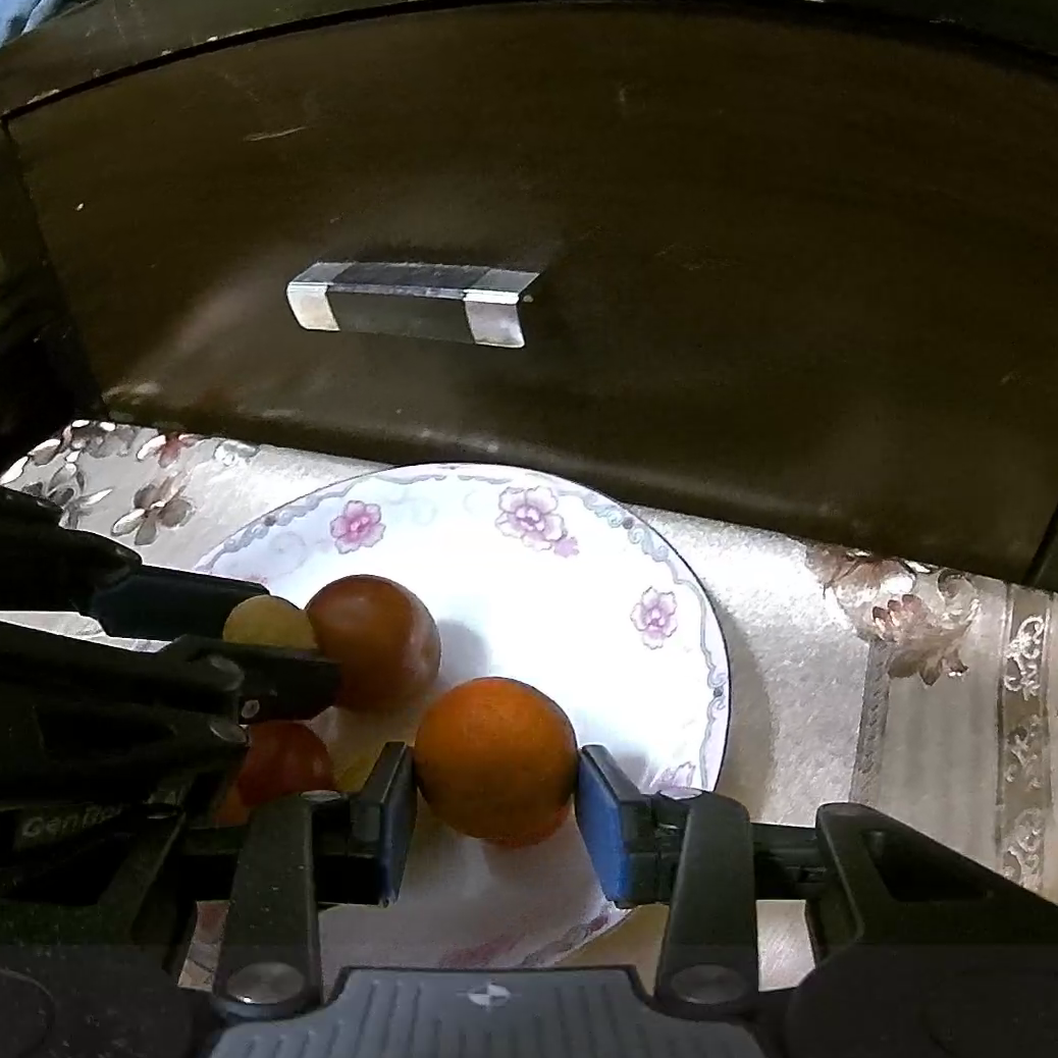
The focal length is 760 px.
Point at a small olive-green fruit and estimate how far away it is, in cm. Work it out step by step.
Location: (266, 623)
Edge pixels: (229, 616), (312, 627)
Size in the image = sqrt((312 - 229)^2 + (627 - 616)^2) = 84 px
Actual size: about 2.2 cm
Distance = focal length * actual size / size in the image = 760 * 2.2 / 84 = 19.9 cm
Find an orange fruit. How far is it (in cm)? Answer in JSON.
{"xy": [495, 758], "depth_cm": 13.1}
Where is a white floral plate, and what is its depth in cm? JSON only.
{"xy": [592, 595], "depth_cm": 23.2}
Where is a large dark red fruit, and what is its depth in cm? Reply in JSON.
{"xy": [378, 641], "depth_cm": 20.3}
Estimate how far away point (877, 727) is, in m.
0.200
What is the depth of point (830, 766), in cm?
19.5
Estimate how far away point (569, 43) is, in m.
0.166
